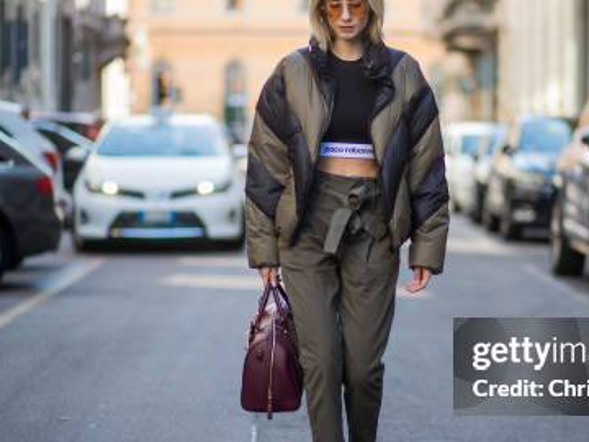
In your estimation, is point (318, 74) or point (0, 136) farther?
point (0, 136)

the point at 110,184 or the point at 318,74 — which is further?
the point at 110,184

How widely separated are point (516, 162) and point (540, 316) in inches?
466

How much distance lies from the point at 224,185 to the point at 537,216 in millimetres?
4873

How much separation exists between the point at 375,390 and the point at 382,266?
43 centimetres

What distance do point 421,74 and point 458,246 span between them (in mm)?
19485

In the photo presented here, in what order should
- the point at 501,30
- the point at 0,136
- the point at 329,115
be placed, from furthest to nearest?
the point at 501,30 > the point at 0,136 > the point at 329,115

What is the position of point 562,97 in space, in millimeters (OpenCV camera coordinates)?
(6208, -2869, 49190)

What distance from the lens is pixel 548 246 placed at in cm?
2647

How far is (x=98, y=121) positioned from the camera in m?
36.7

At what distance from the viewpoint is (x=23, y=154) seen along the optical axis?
1857 cm

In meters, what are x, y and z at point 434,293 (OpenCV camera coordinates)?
(1.18, 0.61, 17.84)

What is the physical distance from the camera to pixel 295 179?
6905 mm

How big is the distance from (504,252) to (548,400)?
14.4 metres

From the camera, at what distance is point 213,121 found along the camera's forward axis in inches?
1010

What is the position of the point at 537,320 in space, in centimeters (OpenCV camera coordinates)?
(174, 71, 1513)

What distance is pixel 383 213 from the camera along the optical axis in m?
6.94

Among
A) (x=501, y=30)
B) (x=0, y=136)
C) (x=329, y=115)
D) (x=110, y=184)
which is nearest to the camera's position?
(x=329, y=115)

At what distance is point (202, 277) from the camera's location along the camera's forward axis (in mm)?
19688

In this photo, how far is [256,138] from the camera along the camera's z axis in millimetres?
7017

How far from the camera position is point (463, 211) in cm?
3668

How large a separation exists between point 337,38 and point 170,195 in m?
16.4

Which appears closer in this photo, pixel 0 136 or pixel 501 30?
pixel 0 136
